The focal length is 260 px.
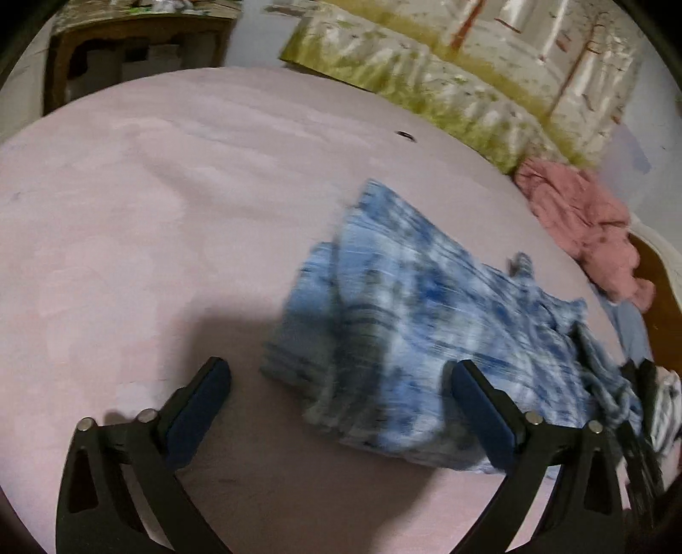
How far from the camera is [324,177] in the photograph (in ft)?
0.791

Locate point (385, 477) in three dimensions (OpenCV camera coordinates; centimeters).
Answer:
(2.2, 9.0, 9.7)

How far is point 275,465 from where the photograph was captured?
0.087 metres

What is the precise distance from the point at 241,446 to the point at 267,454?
1.2cm

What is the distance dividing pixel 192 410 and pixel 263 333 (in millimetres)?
55

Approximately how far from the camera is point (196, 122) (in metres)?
0.236

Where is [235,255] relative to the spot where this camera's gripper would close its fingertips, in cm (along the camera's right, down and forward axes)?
(-5.9, -5.2, 1.2)

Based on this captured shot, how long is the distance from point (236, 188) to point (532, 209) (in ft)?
3.301

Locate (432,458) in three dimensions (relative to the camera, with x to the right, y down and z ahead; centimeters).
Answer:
(4.2, 7.7, 9.2)

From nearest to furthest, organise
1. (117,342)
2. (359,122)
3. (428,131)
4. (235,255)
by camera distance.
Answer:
(117,342) → (235,255) → (359,122) → (428,131)

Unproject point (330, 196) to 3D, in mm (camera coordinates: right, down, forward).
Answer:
(-7, -77, 221)

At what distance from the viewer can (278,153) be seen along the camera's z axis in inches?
9.59

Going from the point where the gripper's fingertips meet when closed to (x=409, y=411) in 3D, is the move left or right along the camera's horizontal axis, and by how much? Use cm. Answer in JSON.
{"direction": "right", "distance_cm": 2.9}

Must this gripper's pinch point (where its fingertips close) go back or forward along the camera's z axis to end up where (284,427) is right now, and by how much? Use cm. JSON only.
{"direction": "back", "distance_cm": 3.2}

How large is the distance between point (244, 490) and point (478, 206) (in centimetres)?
48.9

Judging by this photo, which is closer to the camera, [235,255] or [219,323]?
[219,323]

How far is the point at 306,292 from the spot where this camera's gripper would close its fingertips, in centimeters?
3.6

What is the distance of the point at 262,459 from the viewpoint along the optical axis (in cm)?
8.6

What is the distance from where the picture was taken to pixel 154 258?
0.388 feet

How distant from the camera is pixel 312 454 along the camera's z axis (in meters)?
0.095

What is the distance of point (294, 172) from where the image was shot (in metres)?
0.227

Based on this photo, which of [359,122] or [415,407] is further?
[359,122]

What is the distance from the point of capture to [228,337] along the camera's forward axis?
0.112m

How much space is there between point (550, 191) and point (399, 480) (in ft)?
3.744

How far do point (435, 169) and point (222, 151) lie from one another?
38.0cm

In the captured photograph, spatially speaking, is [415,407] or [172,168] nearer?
[415,407]

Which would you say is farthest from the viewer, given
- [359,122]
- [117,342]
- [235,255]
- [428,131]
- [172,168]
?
[428,131]
